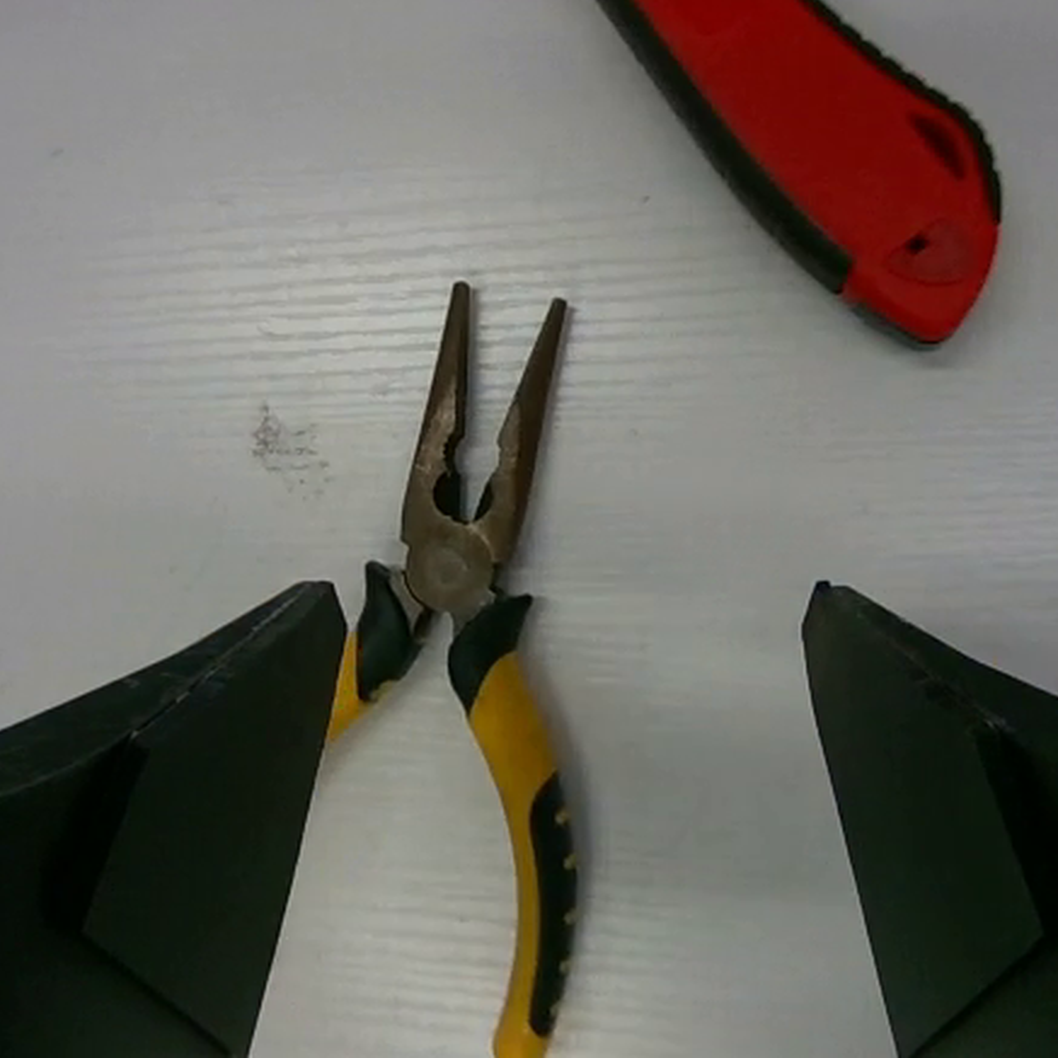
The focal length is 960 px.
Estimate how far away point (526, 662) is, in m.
0.203
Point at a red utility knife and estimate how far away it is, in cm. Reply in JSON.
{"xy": [870, 173], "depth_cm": 17.4}
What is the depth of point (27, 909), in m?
0.067
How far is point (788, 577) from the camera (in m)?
0.196
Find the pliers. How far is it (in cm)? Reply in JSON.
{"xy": [456, 555], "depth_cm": 19.6}
